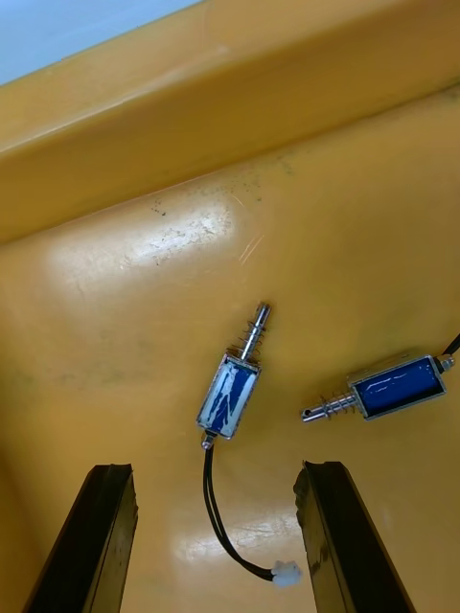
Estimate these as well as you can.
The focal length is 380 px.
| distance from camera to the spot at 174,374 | 15.9 cm |
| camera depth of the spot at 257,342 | 15.0 cm |
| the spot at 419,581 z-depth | 15.8 cm |
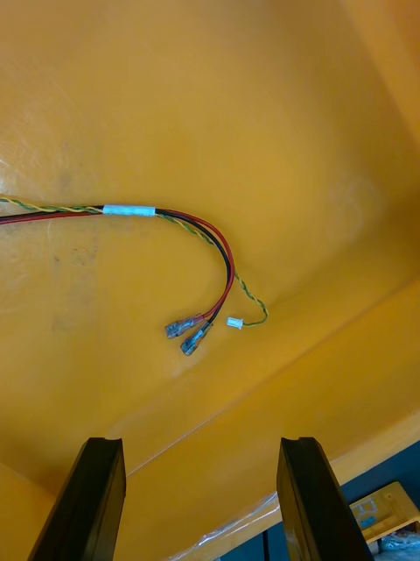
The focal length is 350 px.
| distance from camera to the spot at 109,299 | 18.2 cm |
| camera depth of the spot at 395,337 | 18.0 cm |
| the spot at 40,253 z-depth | 17.0 cm |
